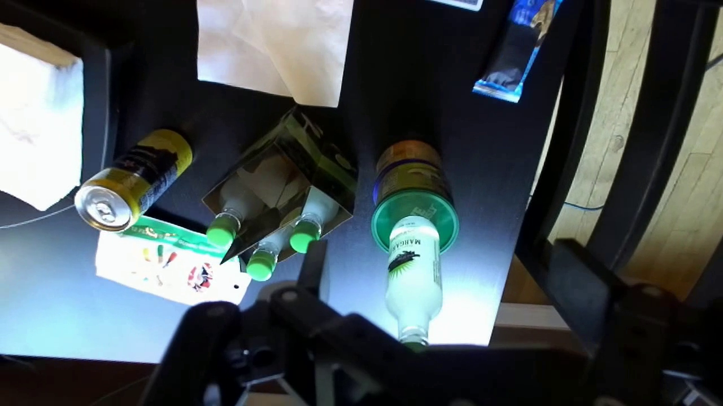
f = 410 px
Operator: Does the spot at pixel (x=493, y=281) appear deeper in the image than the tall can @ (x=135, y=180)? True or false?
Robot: True.
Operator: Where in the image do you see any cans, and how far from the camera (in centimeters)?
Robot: (x=410, y=169), 42.9 cm
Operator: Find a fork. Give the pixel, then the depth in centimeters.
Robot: Not in this picture.
